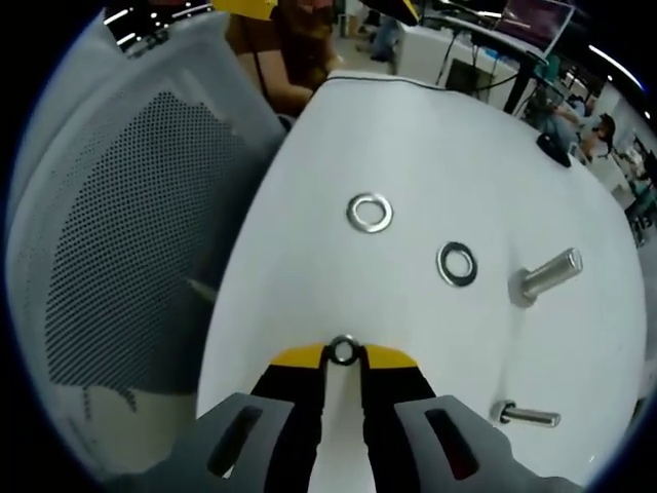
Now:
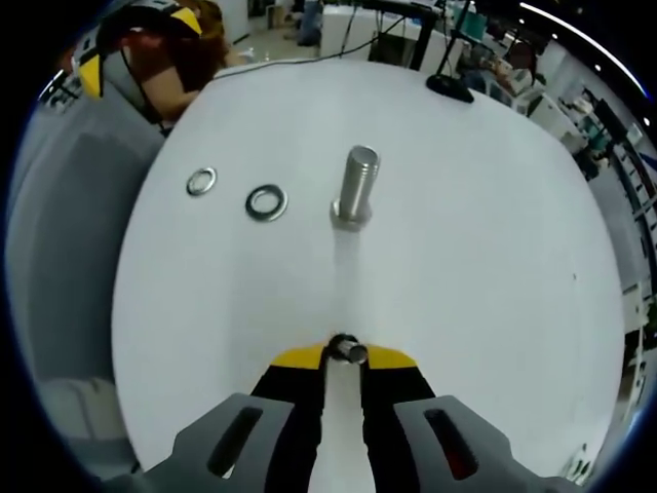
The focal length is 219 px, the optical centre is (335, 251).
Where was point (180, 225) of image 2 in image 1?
[345, 266]
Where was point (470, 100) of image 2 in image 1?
[568, 165]
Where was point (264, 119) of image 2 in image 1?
[425, 150]
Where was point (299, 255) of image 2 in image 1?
[487, 329]
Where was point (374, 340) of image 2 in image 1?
[519, 403]
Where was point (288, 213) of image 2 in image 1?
[479, 281]
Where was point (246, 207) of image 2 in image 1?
[439, 266]
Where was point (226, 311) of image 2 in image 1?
hidden
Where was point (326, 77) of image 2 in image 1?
[462, 115]
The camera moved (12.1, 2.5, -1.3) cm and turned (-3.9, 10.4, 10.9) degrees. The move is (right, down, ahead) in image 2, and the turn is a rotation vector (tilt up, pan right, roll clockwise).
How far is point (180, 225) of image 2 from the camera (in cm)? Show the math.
Same point in image 1: (345, 266)
Lens distortion: too large to triangulate
Depth by eye ≈ 16.0 cm
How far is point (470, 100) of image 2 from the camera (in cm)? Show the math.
Same point in image 1: (568, 165)
Lens distortion: too large to triangulate
Depth by eye ≈ 29.5 cm
